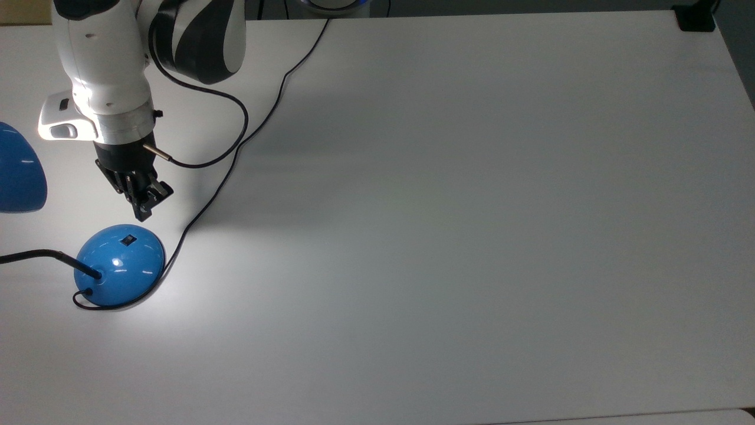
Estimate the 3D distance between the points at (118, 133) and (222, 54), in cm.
15.9
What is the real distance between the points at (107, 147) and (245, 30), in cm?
22.7
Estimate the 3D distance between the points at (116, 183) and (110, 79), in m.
0.229
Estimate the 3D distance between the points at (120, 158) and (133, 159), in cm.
1.5
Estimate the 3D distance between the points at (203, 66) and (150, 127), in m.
0.112
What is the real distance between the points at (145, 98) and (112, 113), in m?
0.042
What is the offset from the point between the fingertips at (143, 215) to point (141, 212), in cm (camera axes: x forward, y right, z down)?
-1.9, 0.6, -0.5
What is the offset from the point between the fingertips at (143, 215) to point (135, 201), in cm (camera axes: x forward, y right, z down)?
-4.6, 0.9, -2.1
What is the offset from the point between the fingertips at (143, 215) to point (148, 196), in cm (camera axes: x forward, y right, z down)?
-4.0, 2.5, -2.9
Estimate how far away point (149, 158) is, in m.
0.701
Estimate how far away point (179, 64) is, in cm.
63.6
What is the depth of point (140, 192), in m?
0.754
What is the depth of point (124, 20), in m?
0.556
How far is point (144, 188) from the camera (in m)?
0.732
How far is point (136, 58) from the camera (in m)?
0.591
